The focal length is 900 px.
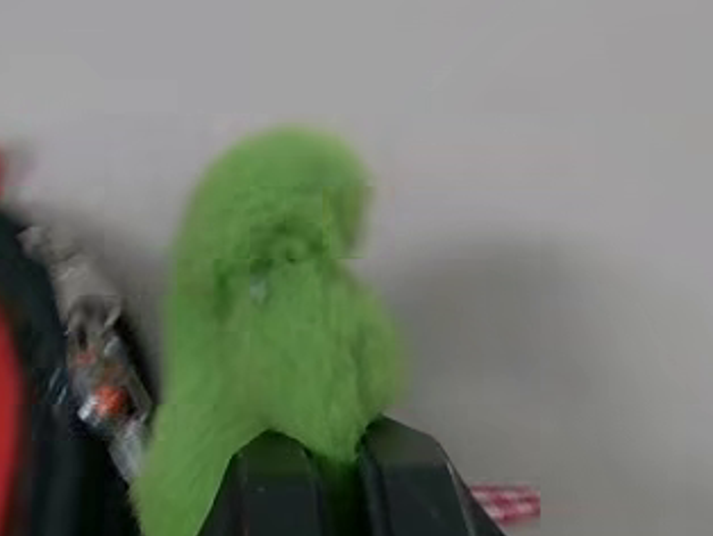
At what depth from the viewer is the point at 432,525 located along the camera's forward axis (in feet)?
0.23

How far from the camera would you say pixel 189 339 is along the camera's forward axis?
0.10m

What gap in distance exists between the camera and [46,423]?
14.1cm

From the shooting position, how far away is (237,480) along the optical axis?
0.08m

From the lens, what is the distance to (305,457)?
81 mm

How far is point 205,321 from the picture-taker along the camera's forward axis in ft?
0.33

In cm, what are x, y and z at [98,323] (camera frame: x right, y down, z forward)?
(-4.5, 1.0, 15.1)

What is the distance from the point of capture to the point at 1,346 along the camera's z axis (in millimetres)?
155

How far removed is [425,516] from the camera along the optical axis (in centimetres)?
7.2

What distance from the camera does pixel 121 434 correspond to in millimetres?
138
